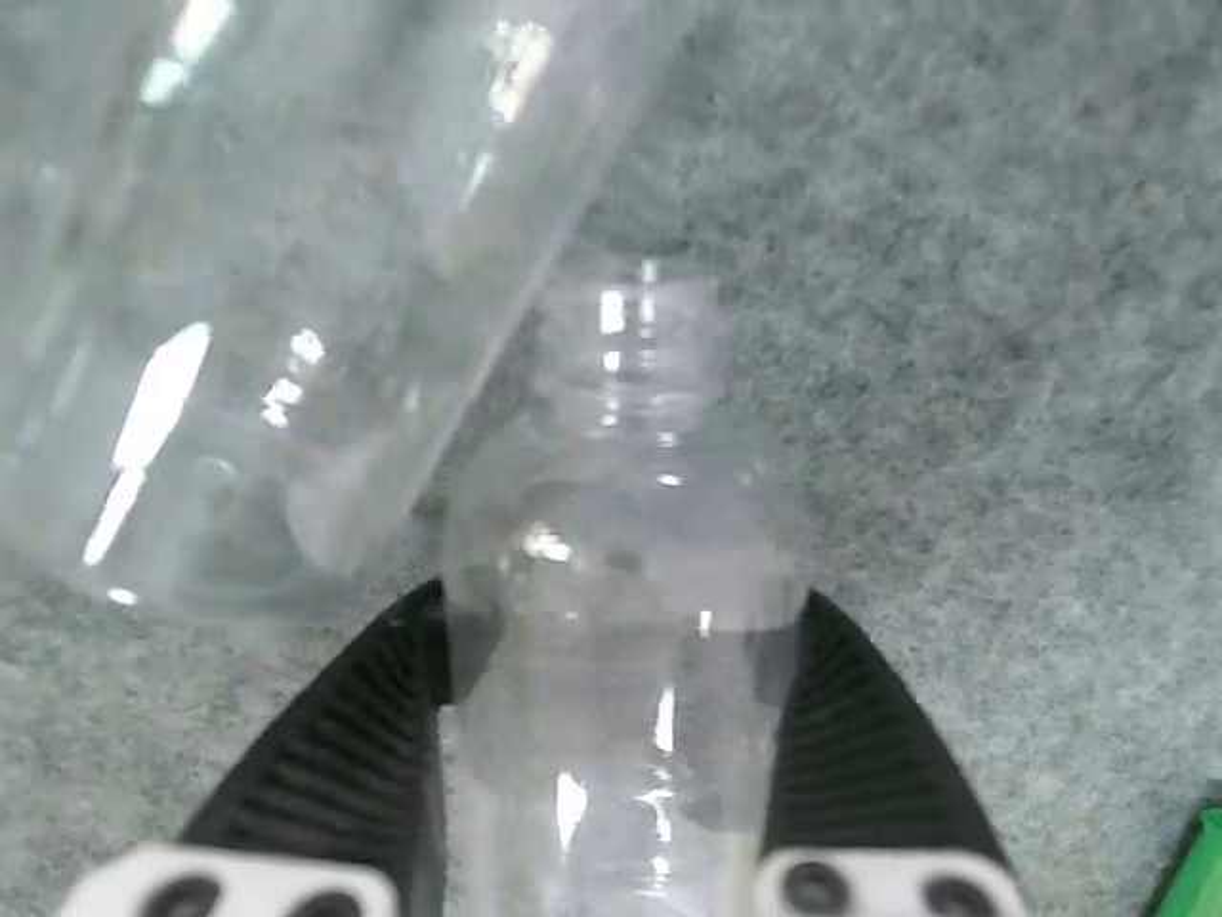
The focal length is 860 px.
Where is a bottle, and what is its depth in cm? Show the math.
Position in the image: (625, 583)
Opposite edges: (447, 588), (804, 588)
Size in the image = 804 - 447 = 357 px
Physical size ≈ 4.8 cm
Depth = focal length · physical size / size in the image = 860 · 4.8 / 357 = 11.6 cm
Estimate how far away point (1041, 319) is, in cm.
11.4
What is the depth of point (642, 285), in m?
0.103
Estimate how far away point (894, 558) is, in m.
0.126
